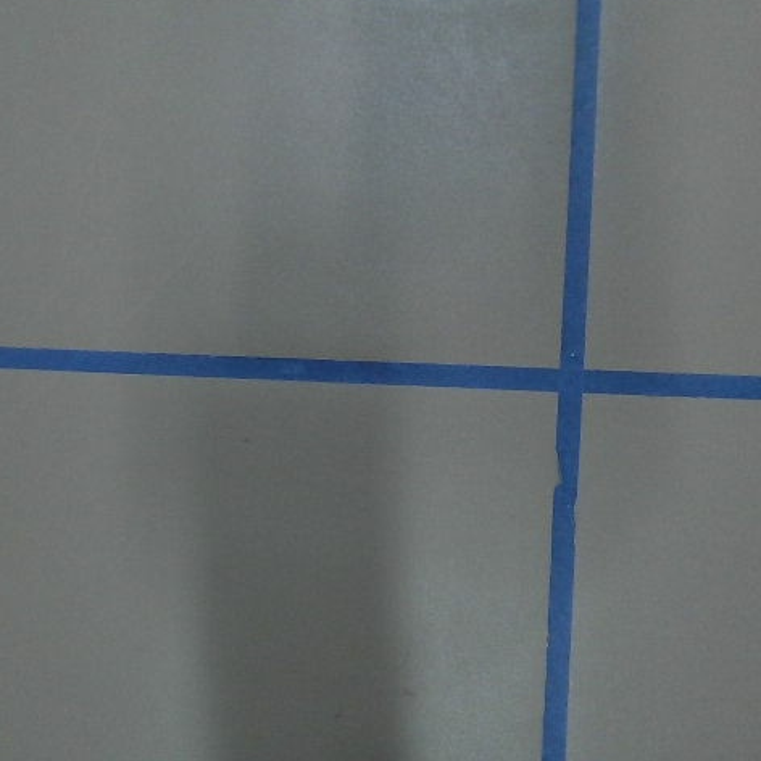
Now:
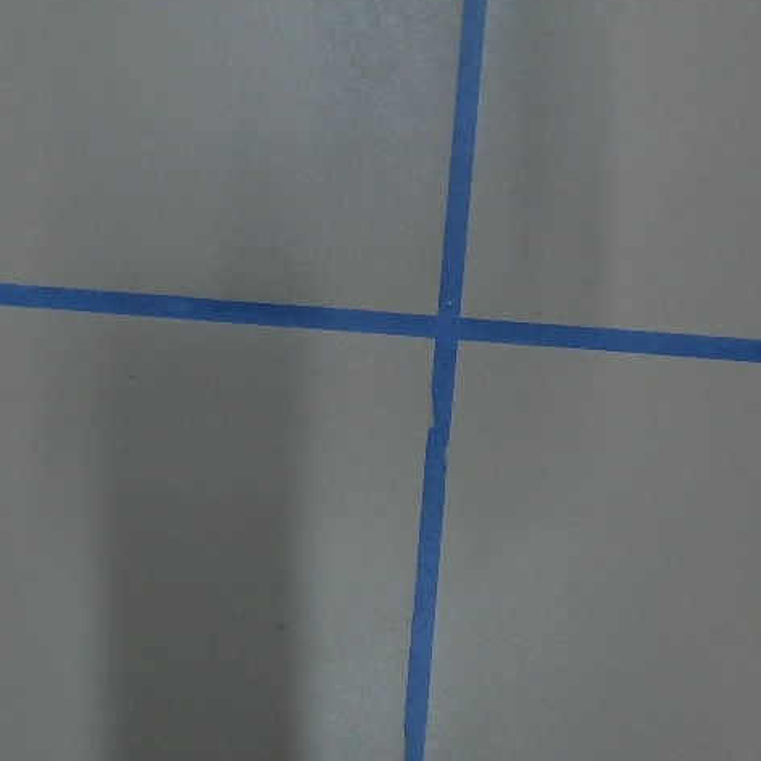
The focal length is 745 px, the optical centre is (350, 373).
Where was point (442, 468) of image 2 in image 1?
[570, 526]
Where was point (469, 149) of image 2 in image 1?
[587, 194]
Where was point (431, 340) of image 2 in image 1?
[554, 394]
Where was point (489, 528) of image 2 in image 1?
[622, 588]
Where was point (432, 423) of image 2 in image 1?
[558, 480]
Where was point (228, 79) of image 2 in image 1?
[334, 136]
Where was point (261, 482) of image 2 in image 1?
[383, 545]
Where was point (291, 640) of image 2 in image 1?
[418, 707]
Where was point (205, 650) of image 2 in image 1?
[331, 717]
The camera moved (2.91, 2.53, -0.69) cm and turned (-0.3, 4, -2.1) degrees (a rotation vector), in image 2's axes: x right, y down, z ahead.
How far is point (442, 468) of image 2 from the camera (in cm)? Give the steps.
Match in image 1: (570, 526)
Lens distortion: small
Without the rotation = (570, 526) rotated by (0.3, -4, 2.1) degrees = (509, 526)
Disparity in x = 509 - 442 = 67 px
Pixels from centre = 509 - 350 = 159 px
Depth = (focal length × move right - pixels from centre × move ahead) / disparity = (745 × 2.91 - 159 × (-0.69)) / 67 = (2167.95 - (-109.71)) / 67 = 2277.66 / 67 = 34.0 cm
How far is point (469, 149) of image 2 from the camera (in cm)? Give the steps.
Match in image 1: (587, 194)
Lens distortion: small
Without the rotation = (587, 194) rotated by (0.3, -4, 2.1) degrees = (537, 201)
Disparity in x = 537 - 469 = 68 px
Pixels from centre = 537 - 350 = 187 px
Depth = (focal length × move right - pixels from centre × move ahead) / disparity = (745 × 2.91 - 187 × (-0.69)) / 68 = (2167.95 - (-129.03)) / 68 = 2296.98 / 68 = 33.8 cm
